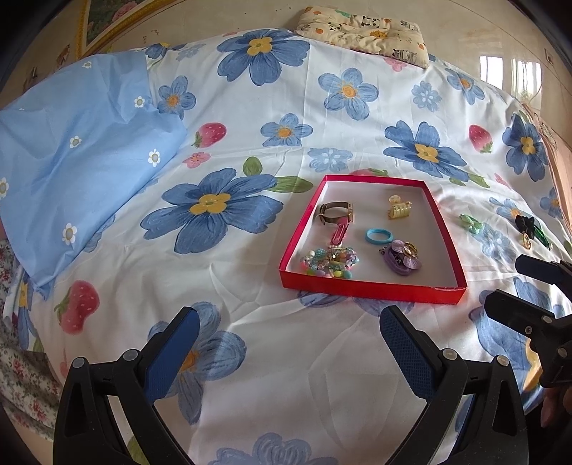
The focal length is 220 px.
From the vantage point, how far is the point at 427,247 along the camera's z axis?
271 mm

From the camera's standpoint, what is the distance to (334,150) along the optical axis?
519mm

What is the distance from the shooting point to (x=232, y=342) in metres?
0.18

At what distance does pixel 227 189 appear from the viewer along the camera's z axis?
44.4 cm

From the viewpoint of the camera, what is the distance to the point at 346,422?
0.12 m

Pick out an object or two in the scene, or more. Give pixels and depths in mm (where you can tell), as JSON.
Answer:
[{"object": "shallow red tray", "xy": [368, 288], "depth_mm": 214}, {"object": "small patterned cushion", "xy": [365, 30]}, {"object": "watch", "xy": [335, 211]}, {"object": "purple keychain", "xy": [403, 258], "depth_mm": 244}, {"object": "light blue pillow", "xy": [71, 154]}, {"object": "blue ring", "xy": [378, 236]}]

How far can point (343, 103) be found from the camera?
0.52 metres

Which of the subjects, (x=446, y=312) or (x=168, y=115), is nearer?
(x=446, y=312)

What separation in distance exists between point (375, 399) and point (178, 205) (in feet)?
1.49

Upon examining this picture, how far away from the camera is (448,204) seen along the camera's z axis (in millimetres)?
352

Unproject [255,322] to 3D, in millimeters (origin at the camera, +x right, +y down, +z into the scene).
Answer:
(-34, 76, 205)

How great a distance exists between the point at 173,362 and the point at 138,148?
60.4 centimetres

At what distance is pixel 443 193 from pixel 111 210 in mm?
746

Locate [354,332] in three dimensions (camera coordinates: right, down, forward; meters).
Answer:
(0.060, 0.081, 0.189)

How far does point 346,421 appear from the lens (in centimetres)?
12.2

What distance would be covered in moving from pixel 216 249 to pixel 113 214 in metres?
0.34

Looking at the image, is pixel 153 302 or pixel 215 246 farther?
pixel 215 246

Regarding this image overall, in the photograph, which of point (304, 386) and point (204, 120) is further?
point (204, 120)
